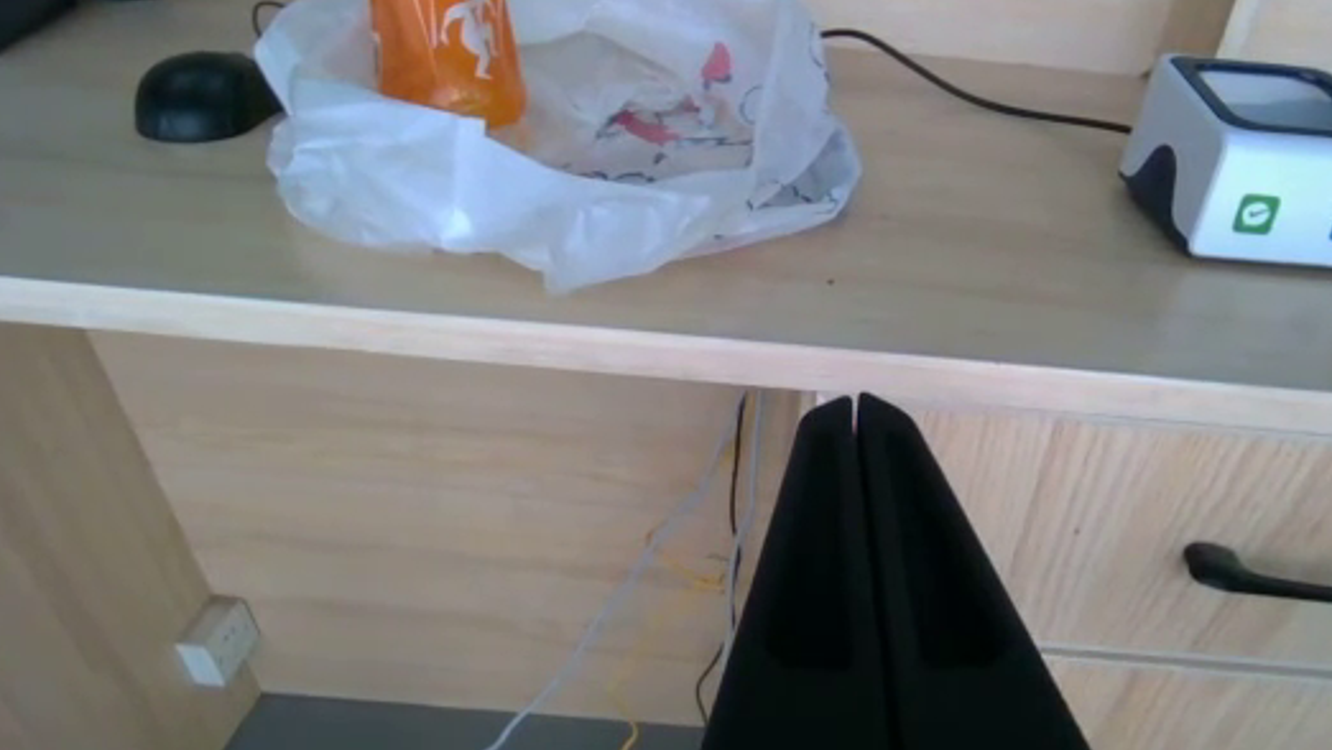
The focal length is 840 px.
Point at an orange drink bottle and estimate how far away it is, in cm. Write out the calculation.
Position in the image: (445, 42)
Edges: (376, 57), (519, 57)
Size in the image = 519 - 376 = 143 px
Actual size ~ 6.5 cm
Depth = focal length * actual size / size in the image = 840 * 6.5 / 143 = 38.2 cm
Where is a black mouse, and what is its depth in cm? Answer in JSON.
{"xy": [197, 90], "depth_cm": 40.4}
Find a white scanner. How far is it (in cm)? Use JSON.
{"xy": [1274, 195], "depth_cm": 36.0}
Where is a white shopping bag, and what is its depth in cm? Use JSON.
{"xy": [593, 136], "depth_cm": 44.7}
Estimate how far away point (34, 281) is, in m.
0.302
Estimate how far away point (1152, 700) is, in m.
0.403
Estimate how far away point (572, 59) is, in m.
0.490
